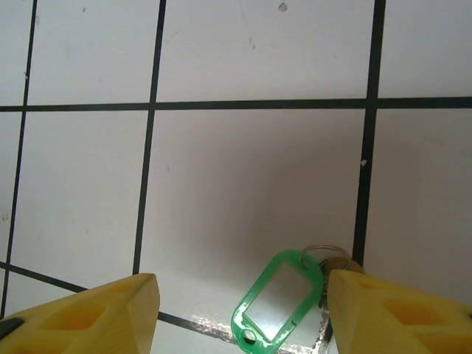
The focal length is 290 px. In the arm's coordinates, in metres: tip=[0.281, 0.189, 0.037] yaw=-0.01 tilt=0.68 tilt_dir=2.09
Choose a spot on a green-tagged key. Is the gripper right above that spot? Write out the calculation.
Green-tagged key: at (281, 306)
Spot straight below the gripper: (266, 271)
Offset right in the picture: about 0.006 m
Offset up in the picture: about -0.014 m
Picture right, in the arm's axes = (cos(yaw), sin(yaw)) = (cos(-0.01), sin(-0.01)) = (1.000, -0.010)
Picture up, in the arm's axes = (-sin(yaw), cos(yaw)) = (0.010, 1.000)
Move = offset right * picture right + offset up * picture up = 0.006 * (1.000, -0.010) + (-0.014) * (0.010, 1.000) = (0.006, -0.014) m
New position = tip + move = (0.281, 0.189) + (0.006, -0.014) = (0.287, 0.175) m
Length of the move = sqrt(0.006^2 + (-0.014)^2) = 0.015 m
Lined up (within 0.02 m)? 0.015 < 0.02, so yes
